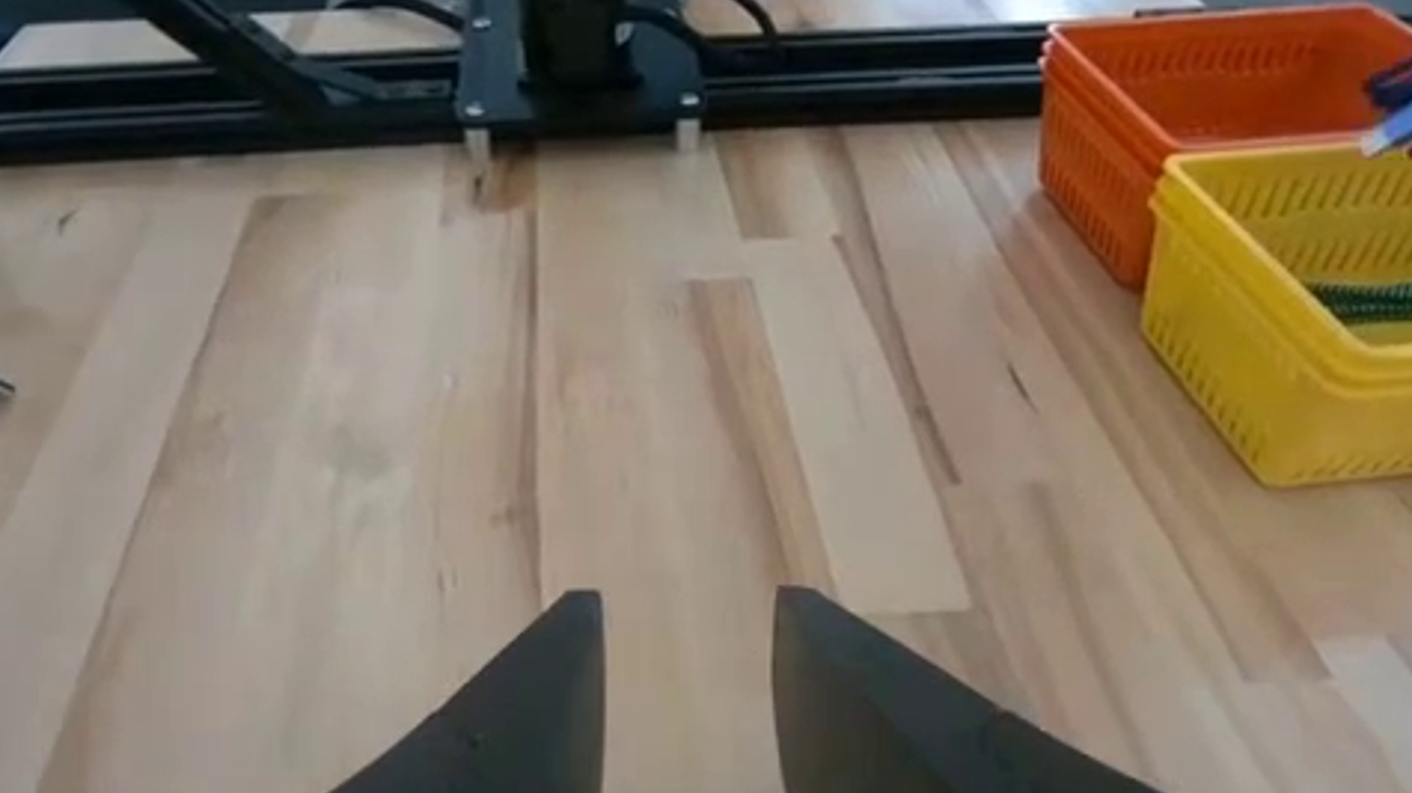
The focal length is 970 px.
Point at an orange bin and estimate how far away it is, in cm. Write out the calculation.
Pixel: (1217, 81)
Opposite edges: (1047, 191), (1317, 6)
Span in the image = √((1317 - 1047)² + (191 - 6)²) = 327 px
True span ≈ 14.1 cm
Distance = focal length · true span / span in the image = 970 · 14.1 / 327 = 41.8 cm
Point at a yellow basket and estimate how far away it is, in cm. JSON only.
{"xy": [1395, 399], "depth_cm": 28.4}
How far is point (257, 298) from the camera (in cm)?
41.5
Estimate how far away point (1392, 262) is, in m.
0.38
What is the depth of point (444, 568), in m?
0.31
